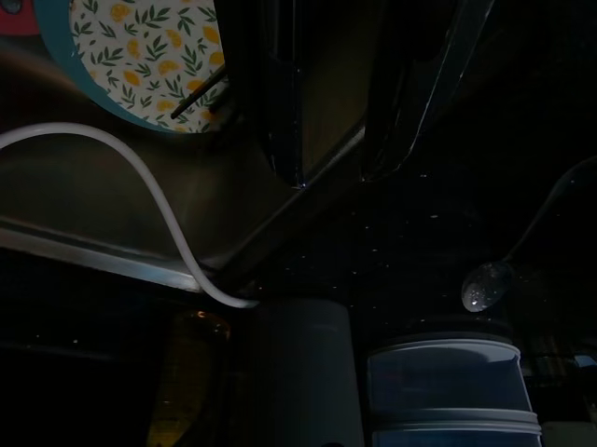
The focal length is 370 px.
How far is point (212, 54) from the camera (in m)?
0.388
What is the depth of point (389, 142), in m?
0.089
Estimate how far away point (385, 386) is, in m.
0.511
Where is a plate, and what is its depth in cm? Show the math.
Location: (141, 56)
Edge pixels: (63, 67), (218, 67)
Span in pixels = 218 - 63 = 155 px
Physical span ≈ 15.9 cm
Distance = focal length × physical span / span in pixels = 370 × 15.9 / 155 = 38.0 cm
